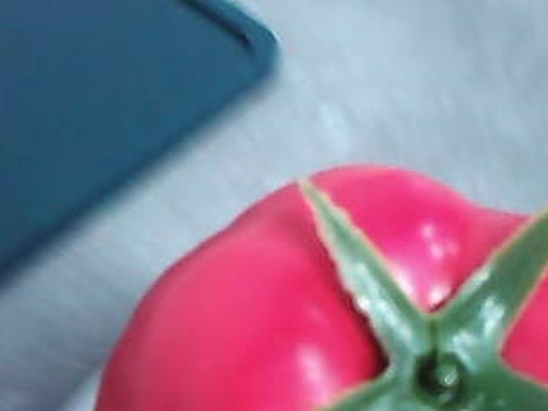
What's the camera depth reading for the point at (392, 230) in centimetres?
10.5 cm, roughly.
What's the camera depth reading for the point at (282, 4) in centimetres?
39.8 cm, roughly.
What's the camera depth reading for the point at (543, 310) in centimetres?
10.2 cm, roughly.
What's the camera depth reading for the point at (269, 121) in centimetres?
34.8 cm, roughly.
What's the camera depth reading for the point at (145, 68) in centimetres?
35.2 cm, roughly.
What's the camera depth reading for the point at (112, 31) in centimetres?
36.4 cm, roughly.
